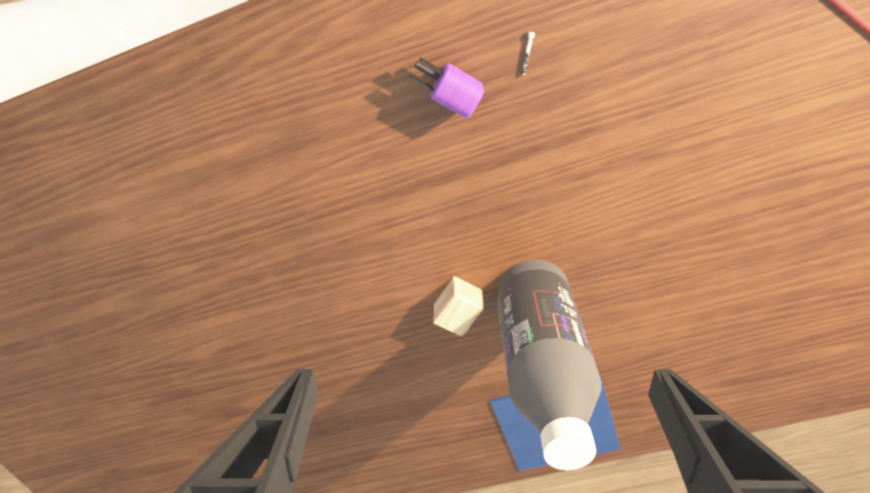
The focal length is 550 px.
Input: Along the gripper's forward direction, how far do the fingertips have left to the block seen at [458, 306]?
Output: Around 258 mm forward.
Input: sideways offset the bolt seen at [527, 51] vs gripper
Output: Around 48 mm right.
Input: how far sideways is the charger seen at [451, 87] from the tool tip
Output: Just about 3 mm left.
